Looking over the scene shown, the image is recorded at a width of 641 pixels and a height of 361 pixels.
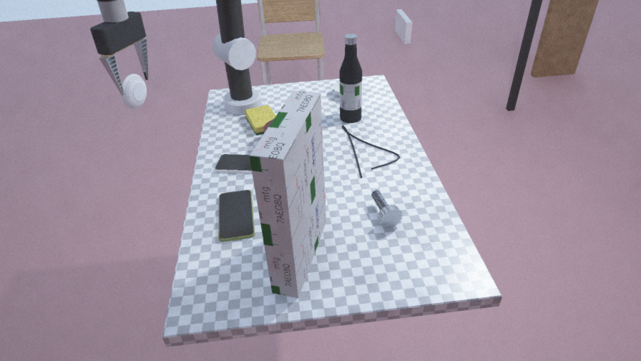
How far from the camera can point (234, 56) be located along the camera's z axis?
3.857 ft

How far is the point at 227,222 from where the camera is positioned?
91.3 centimetres

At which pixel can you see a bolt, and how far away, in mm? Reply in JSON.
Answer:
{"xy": [386, 212], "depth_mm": 864}

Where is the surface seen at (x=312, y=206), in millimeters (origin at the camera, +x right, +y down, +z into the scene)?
(-13, 46, 784)

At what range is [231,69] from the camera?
122.1cm

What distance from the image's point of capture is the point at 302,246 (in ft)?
2.45

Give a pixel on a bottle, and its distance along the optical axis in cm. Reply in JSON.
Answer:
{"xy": [350, 83], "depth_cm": 114.9}

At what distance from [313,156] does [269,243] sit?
16.1 cm

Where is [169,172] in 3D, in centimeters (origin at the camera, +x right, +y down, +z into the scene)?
(-90.4, -4.5, 267.3)

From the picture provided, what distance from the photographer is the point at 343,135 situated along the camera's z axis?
46.16 inches

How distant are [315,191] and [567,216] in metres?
1.92

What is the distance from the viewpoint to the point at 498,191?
2.42 metres

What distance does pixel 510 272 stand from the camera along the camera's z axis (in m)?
1.98

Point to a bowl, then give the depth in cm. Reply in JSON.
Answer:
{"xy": [134, 91], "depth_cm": 108.5}

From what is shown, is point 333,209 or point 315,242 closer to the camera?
point 315,242

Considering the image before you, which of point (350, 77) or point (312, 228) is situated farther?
point (350, 77)

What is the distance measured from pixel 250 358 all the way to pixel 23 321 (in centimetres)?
99.8

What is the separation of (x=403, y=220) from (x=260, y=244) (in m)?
0.29

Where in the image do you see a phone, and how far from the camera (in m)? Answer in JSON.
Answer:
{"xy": [235, 215], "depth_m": 0.927}

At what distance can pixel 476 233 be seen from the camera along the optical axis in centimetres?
217.5
